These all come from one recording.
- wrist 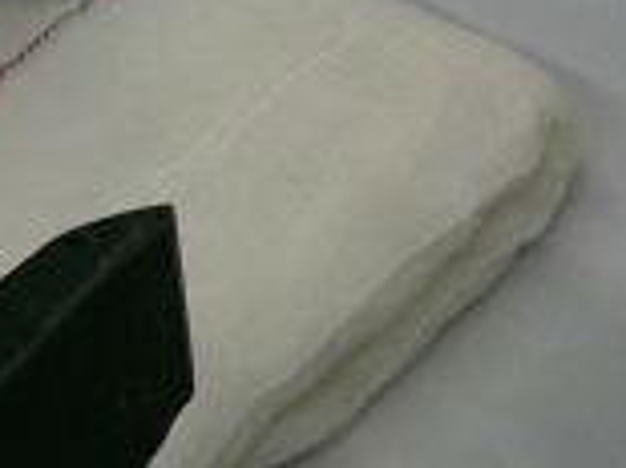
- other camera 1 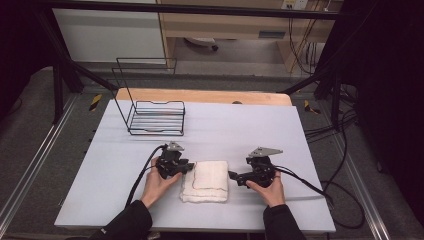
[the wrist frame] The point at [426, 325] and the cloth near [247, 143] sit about 4.6 cm from each other.
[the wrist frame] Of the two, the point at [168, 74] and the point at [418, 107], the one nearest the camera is the point at [418, 107].
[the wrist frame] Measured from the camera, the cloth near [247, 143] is 15.9 cm away.
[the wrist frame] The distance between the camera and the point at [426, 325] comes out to 14.1 cm.
